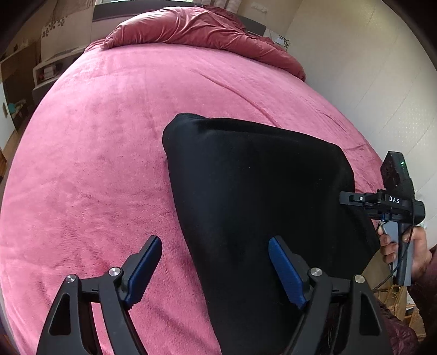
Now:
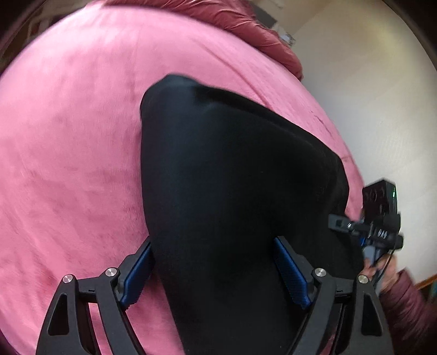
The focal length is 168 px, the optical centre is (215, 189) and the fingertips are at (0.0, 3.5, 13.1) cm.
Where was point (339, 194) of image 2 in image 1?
[343, 180]
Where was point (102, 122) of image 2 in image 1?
[136, 157]
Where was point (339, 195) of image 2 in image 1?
[344, 181]
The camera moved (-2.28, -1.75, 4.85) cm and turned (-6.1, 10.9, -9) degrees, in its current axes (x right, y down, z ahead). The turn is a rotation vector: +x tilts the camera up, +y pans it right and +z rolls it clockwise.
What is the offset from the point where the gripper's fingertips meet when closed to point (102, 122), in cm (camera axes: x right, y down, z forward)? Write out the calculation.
Same point in image 1: (136, 157)
Lens distortion: too large to triangulate
Estimated depth ~ 11.4 cm
Right of the camera ~ -9.9 cm
Down from the camera ~ -5.9 cm
Offset = (right, down, depth) - fingertips = (-9.9, -5.9, 11.4) - (0.0, 3.5, 13.1) = (-9.9, -9.4, -1.7) cm
Is that point where the fingertips would close? no
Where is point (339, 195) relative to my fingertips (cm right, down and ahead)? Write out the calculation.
Same point in image 1: (344, 181)
Lens distortion: large, but it mostly cancels out here
With the camera's turn undone = (344, 181) rotated by (6.1, -10.9, 9) degrees = (301, 181)
Disparity in x = 301 - 339 = -38 px
Pixels from centre = 301 - 215 = 86 px
Depth = (focal length * move right - pixels from centre * move ahead) / disparity = (168 * (-2.28) - 86 * 4.85) / (-38) = (-383.04 - 417.1) / (-38) = -800.14 / (-38) = 21.1 cm
Right of the camera ~ 19.5 cm
Down from the camera ~ 0.9 cm
Offset = (right, down, depth) - fingertips = (19.5, 0.9, 21.1) - (0.0, 3.5, 13.1) = (19.5, -2.6, 8.0) cm
Is that point where the fingertips would close? no
